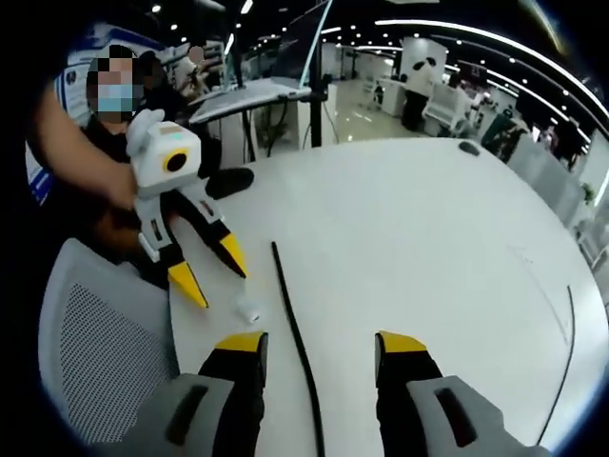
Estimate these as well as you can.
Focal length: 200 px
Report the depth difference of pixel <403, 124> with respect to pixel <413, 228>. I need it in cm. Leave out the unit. 242.3
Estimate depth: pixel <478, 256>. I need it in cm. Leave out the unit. 25.0
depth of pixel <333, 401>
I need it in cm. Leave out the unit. 14.4
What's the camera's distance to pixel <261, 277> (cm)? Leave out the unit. 23.8
